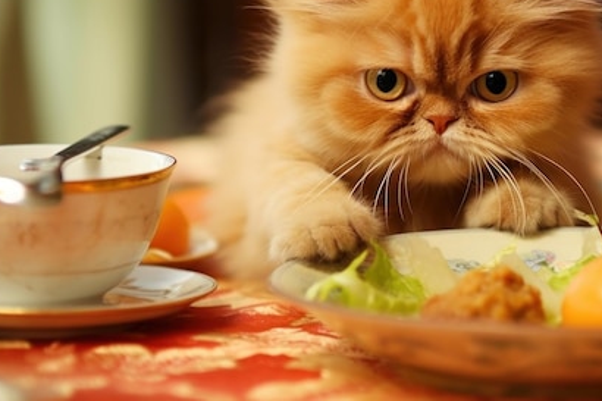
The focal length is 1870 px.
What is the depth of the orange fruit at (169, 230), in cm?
65.7
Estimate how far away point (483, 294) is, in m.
0.500
